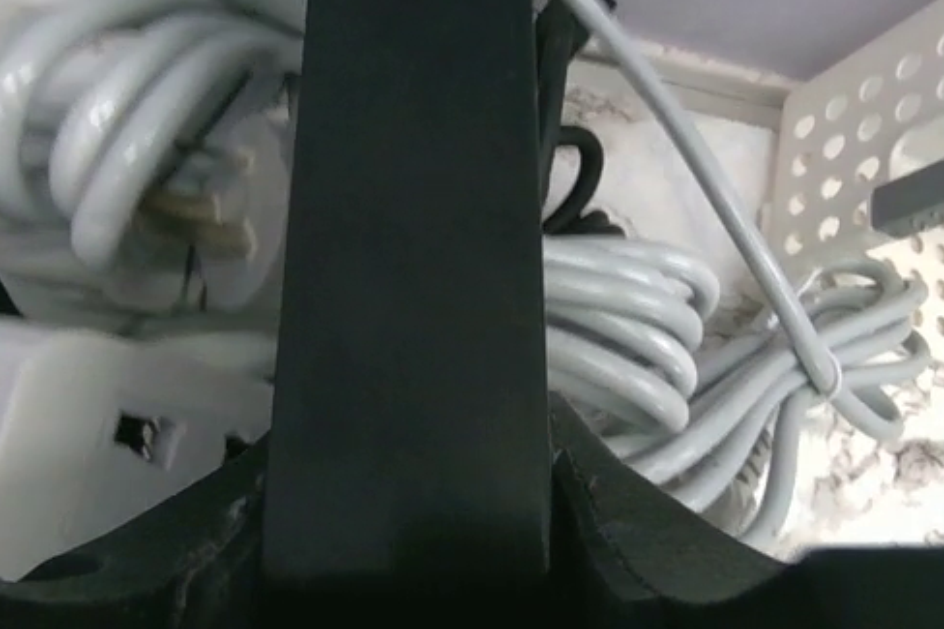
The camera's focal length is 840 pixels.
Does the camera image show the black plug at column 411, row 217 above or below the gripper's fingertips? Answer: Above
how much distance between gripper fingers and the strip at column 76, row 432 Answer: About 5.8 cm
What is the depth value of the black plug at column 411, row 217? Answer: About 10.3 cm
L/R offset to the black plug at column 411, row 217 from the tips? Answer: Left 0.1 cm
